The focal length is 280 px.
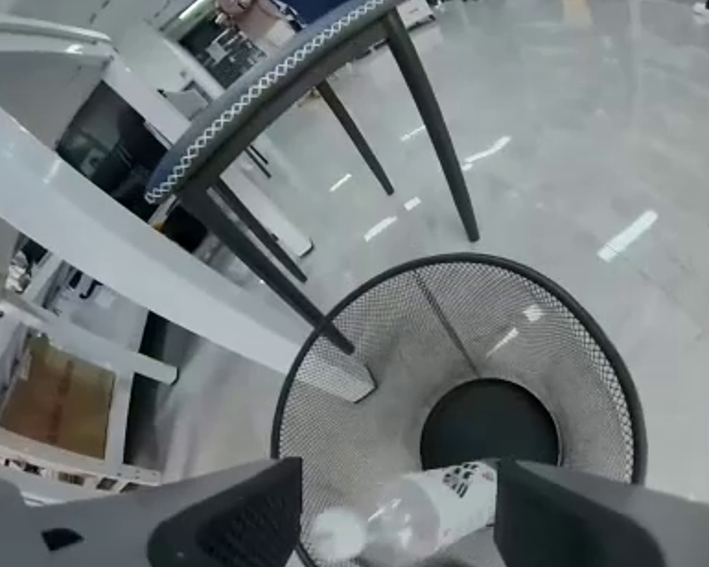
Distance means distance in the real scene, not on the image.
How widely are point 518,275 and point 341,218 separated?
72.2 cm

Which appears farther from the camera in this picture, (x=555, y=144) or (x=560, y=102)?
(x=560, y=102)

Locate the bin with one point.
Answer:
(577,335)

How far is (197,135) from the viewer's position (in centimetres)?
24.3

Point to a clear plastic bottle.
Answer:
(420,514)

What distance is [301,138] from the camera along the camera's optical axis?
166.6cm

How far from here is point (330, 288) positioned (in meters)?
0.689

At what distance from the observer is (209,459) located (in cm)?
64.4

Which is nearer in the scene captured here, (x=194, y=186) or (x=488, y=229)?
(x=194, y=186)

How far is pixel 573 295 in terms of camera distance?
1.141 ft

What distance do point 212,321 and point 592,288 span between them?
0.508 m

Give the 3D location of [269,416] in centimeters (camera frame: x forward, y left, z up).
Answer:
(60.6, 20.9, -31.0)

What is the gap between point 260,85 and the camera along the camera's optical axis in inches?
9.47

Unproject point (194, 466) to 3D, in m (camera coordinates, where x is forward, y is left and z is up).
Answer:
(0.664, 0.490, -0.515)

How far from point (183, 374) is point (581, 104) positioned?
1.565 metres

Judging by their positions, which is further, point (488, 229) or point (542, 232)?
point (488, 229)

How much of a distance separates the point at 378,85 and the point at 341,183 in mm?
1040

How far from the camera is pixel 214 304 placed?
0.259 meters

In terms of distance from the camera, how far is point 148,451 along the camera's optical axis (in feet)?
2.795
